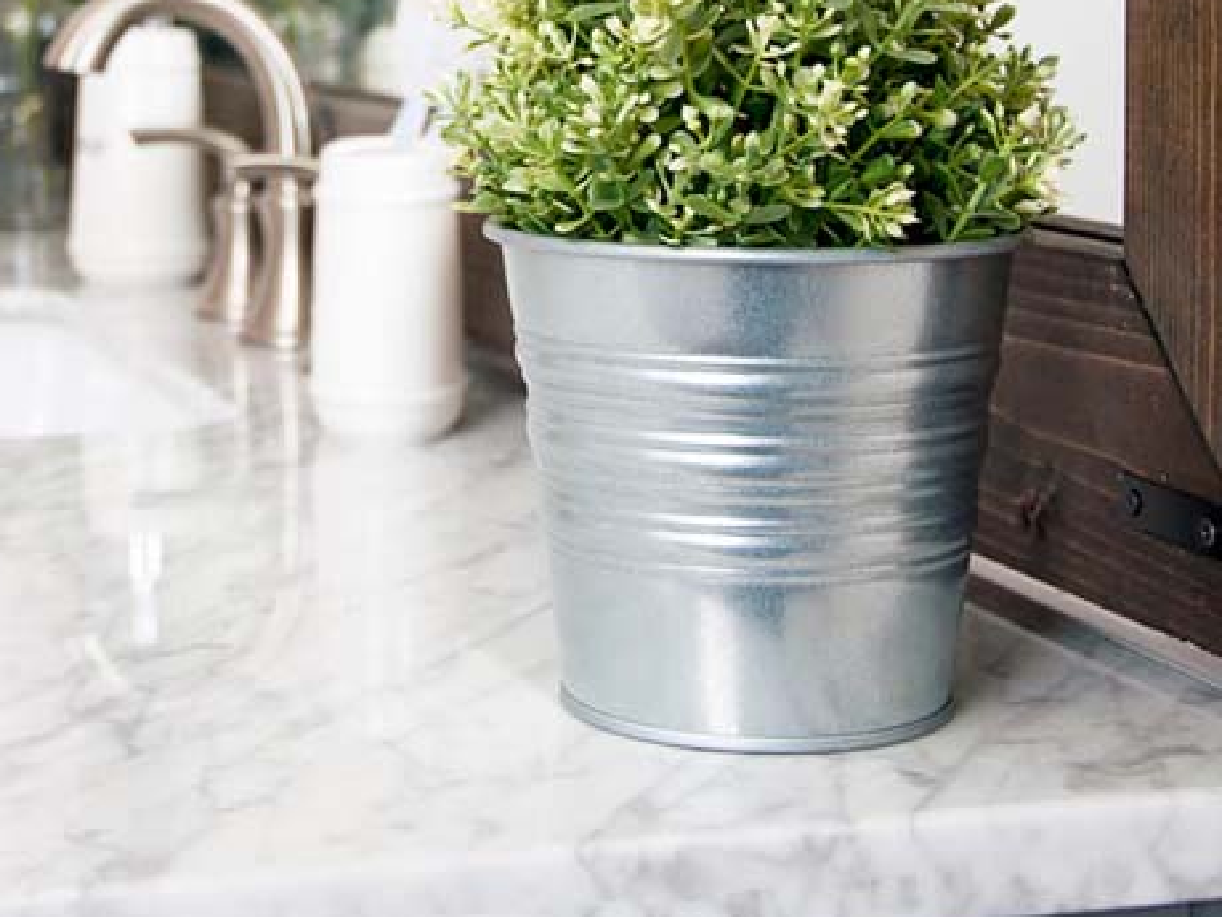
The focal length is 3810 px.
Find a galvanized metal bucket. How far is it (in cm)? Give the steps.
Position in the image: (755, 479)
Endpoints: (734, 251), (785, 748)
Size in the image = √((785 − 734)² + (748 − 251)²) = 500 px
Actual size ≈ 15.4 cm
Distance from the camera = focal length × actual size ÷ size in the image = 3810 × 15.4 ÷ 500 = 117.3 cm
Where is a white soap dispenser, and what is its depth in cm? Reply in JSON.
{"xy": [123, 171], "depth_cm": 194.3}
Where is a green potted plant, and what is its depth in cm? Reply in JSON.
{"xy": [755, 248], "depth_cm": 115.2}
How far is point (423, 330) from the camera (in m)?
1.541
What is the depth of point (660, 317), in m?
1.160
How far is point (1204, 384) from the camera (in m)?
1.206
